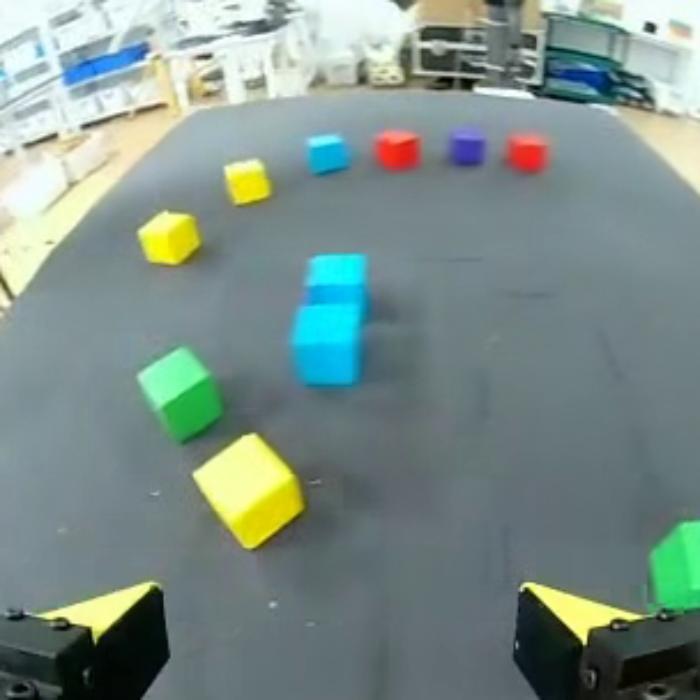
The blue cube located at column 330, row 328 has a width of 1.3 inches.
The camera sees the red cube located at column 397, row 143 at a depth of 15.9 inches.
The yellow cube located at column 247, row 482 is at a depth of 7.4 inches.
Edge to edge, the yellow cube located at column 247, row 482 spans 1.3 inches.
A straight line from the green cube located at column 183, row 392 to the yellow cube located at column 247, row 482 would be 2.5 inches long.
Between the blue cube located at column 330, row 328 and the red cube located at column 397, row 143, the distance is 10.8 inches.
